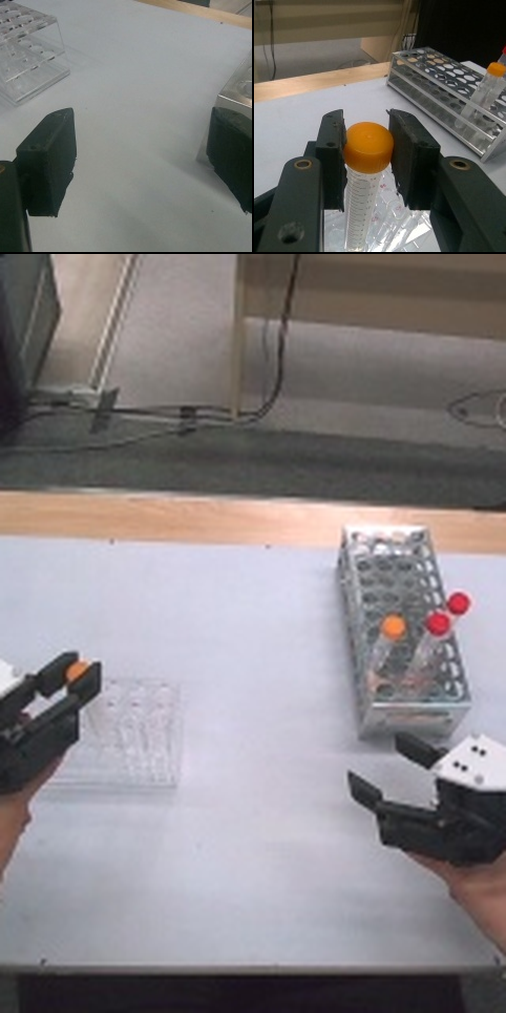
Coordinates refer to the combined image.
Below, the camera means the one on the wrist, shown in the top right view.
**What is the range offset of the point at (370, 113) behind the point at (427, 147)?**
337 millimeters

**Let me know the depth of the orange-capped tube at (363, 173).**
94 millimeters

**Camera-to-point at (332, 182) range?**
76 millimeters

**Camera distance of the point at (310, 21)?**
1428 millimeters

